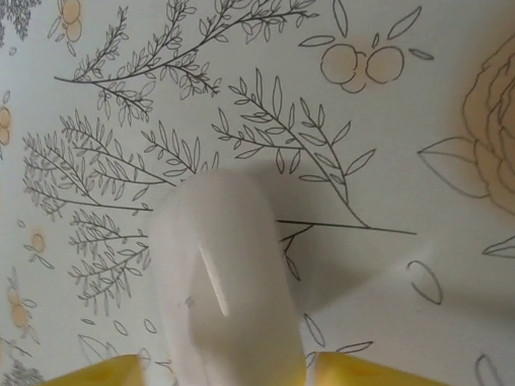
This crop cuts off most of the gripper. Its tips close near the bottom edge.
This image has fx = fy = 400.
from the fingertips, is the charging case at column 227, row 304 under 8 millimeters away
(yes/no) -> no
